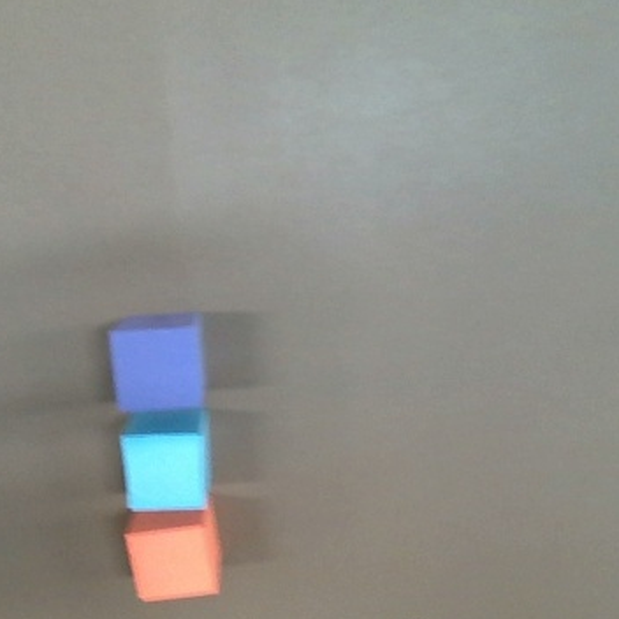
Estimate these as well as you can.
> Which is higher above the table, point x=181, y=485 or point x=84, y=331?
point x=181, y=485
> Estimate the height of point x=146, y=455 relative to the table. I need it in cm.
5.7
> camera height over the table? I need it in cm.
53.1
